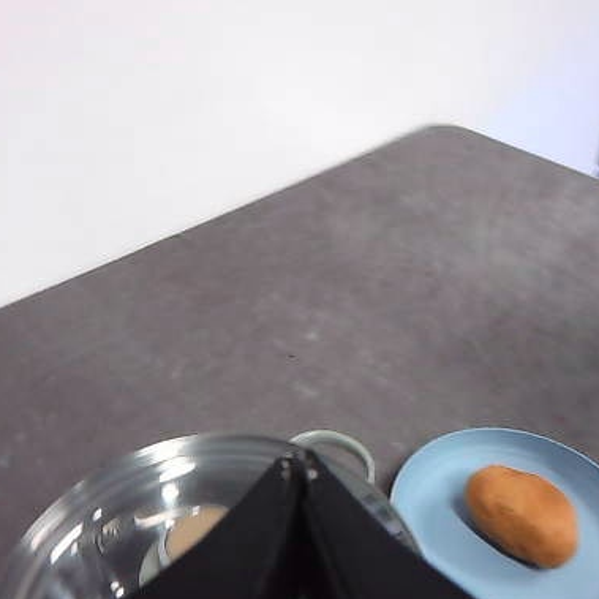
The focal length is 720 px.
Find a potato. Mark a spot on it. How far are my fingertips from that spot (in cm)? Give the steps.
Where the fingertips would meet: at (297, 474), depth ≈ 13.3 cm
Potato: at (523, 514), depth ≈ 53.9 cm
Forward = object depth − fingertip depth = 53.9 − 13.3 = 40.6 cm
Right of the fingertips ≈ 16.9 cm
Down from the fingertips ≈ 11.2 cm
Total distance = √(forward² + right² + down²) = √(40.6² + 16.9² + 11.2²) = 45.4 cm
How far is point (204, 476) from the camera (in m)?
0.475
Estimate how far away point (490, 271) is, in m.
0.889
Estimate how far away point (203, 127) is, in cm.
91.8
